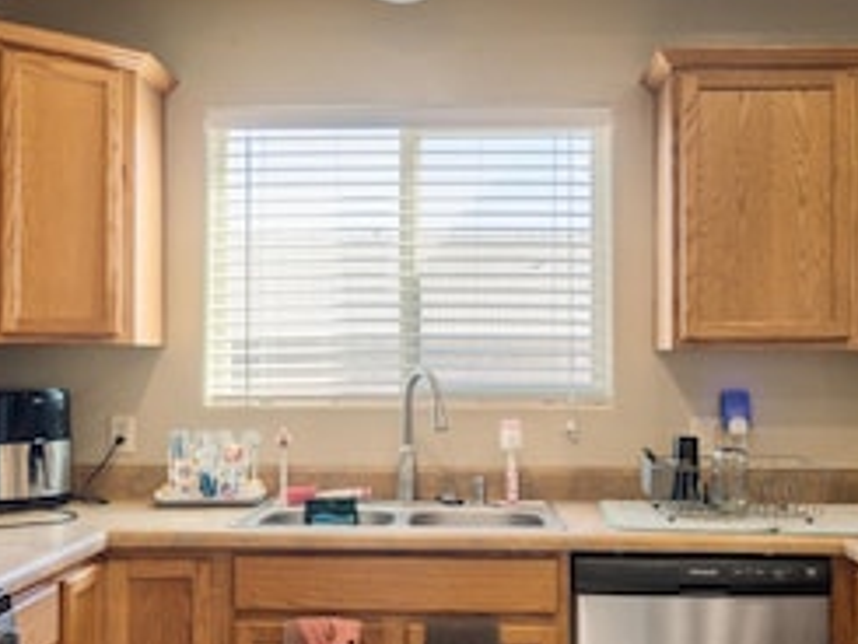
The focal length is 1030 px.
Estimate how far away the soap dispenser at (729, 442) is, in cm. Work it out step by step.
Opposite edges: (735, 387), (727, 510)
Physical size ≈ 36.1 cm
Size in pixels = √((735 − 727)² + (510 − 387)²) = 123 px
Distance = focal length × physical size ÷ size in pixels = 1030 × 36.1 ÷ 123 = 302.3 cm
